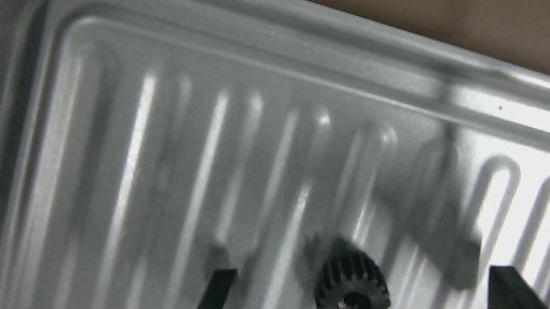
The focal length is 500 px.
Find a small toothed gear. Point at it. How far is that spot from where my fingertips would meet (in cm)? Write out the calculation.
Where the fingertips would meet: at (361, 287), depth ≈ 16.0 cm
Small toothed gear: at (351, 294), depth ≈ 14.1 cm
Forward = object depth − fingertip depth = 14.1 − 16.0 = -1.9 cm
Right of the fingertips ≈ -0.4 cm
Down from the fingertips ≈ -0.5 cm
Distance = √(forward² + right² + down²) = √((-1.9)² + (-0.4)² + (-0.5)²) = 2.0 cm
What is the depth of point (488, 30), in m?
0.142
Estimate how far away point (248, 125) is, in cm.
14.0
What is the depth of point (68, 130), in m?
0.136
